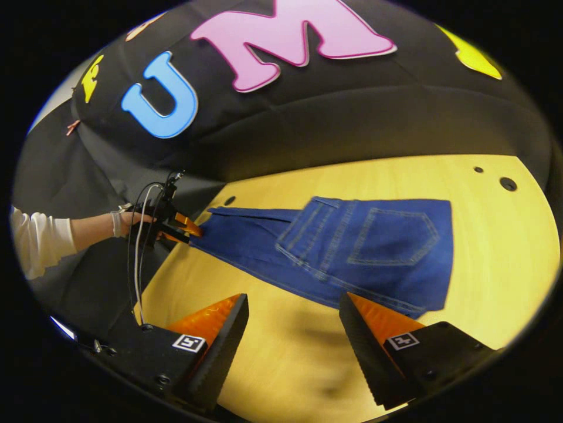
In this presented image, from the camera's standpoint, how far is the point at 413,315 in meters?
0.159

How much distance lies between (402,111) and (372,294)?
16.12 inches

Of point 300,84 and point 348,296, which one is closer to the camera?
point 348,296

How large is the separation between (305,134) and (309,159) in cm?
9.7

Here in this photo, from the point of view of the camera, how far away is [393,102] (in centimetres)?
28.1

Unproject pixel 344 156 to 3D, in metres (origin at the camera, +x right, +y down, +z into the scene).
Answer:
(0.171, -0.171, 0.473)

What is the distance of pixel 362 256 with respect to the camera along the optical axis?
0.860 ft

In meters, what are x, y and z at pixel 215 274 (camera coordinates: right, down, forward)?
(-0.175, 0.185, 0.448)

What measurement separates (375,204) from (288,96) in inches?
12.79

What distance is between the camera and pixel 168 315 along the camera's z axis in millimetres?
407

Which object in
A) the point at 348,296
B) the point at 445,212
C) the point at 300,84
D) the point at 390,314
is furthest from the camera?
the point at 300,84

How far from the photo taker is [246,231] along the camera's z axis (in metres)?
0.486

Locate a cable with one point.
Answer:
(136, 264)

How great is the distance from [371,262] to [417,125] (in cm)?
36.2

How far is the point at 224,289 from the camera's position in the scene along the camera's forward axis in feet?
1.290

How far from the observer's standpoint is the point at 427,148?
0.342 m

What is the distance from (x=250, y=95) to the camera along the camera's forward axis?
368 millimetres

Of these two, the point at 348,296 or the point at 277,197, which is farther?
the point at 277,197
